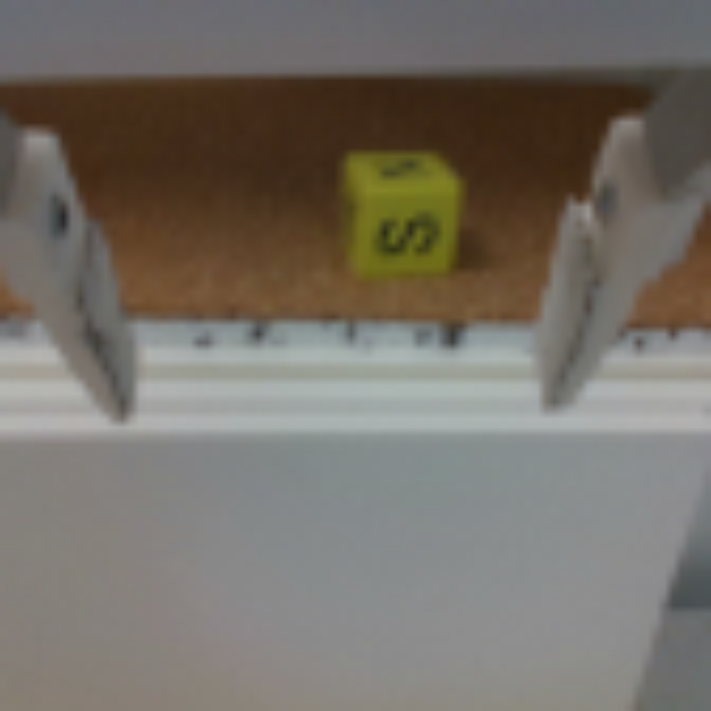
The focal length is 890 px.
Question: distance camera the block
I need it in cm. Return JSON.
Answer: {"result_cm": 30.3}

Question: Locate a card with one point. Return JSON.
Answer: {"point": null}

